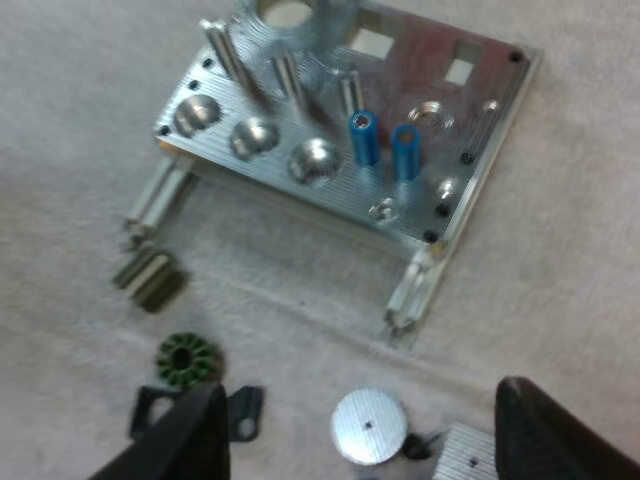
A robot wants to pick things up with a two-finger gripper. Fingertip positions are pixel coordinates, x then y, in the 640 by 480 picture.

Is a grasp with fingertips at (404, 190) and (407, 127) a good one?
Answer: Yes

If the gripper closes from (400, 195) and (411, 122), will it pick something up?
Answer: Yes

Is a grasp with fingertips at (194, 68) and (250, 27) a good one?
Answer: Yes

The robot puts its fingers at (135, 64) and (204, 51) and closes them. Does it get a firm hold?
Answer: No

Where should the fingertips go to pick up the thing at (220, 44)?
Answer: [[203, 61], [248, 42]]

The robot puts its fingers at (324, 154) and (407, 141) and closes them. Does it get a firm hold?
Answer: No

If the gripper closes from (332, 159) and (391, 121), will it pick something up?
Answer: Yes

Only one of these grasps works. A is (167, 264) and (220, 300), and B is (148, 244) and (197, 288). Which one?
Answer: B

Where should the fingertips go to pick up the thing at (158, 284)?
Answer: [[117, 259], [193, 311]]

